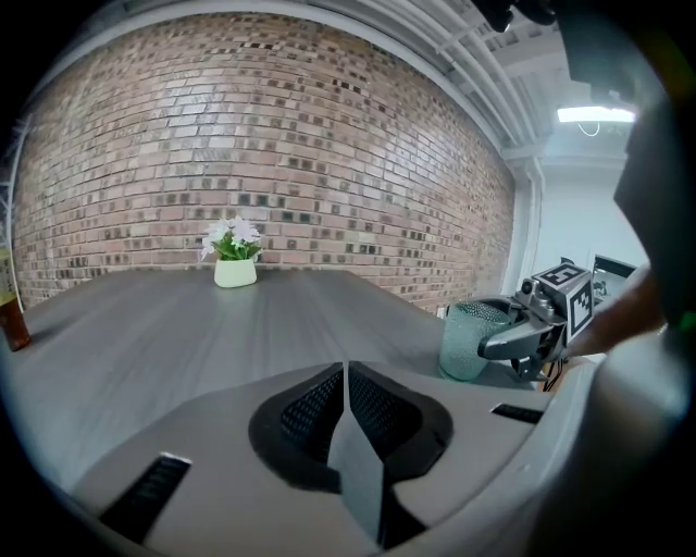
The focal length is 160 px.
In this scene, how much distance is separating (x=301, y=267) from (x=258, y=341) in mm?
539

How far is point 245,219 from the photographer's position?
1.900 ft

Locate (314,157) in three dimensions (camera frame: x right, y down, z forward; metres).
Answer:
(-0.143, -0.529, 0.623)

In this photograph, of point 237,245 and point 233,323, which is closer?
point 233,323

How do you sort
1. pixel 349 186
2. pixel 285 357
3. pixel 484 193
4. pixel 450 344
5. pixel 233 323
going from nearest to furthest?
pixel 450 344 < pixel 285 357 < pixel 233 323 < pixel 349 186 < pixel 484 193

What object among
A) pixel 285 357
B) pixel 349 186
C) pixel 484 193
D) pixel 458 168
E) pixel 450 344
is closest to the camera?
pixel 450 344

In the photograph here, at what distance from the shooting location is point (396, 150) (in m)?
0.775

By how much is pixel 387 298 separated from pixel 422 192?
0.834 metres

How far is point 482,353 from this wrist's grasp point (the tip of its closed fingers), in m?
0.125

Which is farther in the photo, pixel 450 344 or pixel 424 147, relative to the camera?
pixel 424 147

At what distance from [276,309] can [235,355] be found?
0.496 feet

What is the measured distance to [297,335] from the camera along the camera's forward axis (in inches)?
9.74

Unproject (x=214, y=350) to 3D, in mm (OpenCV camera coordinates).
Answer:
(-179, 100, 175)

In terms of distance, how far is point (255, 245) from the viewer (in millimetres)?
468

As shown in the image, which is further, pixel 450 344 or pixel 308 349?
pixel 308 349

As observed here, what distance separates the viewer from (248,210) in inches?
22.65

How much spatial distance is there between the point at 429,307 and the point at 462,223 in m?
0.769

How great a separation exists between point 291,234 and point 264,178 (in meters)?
0.259

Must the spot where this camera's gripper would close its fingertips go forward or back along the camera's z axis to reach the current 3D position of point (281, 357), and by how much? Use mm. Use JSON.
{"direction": "forward", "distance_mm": 85}

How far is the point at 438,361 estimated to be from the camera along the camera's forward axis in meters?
0.210

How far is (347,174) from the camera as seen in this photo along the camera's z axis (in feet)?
2.318

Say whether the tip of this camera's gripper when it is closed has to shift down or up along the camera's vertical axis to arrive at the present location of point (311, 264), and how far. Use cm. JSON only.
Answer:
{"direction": "up", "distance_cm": 10.9}

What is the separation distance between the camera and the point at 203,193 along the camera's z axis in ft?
1.570

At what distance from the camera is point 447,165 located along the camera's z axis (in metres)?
0.968

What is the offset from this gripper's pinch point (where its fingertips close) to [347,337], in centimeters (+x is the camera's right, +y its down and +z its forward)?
(-0.8, 4.7, 15.0)

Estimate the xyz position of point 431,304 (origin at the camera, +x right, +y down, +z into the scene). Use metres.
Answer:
(0.676, 0.220, 1.233)

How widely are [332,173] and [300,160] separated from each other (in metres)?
0.152
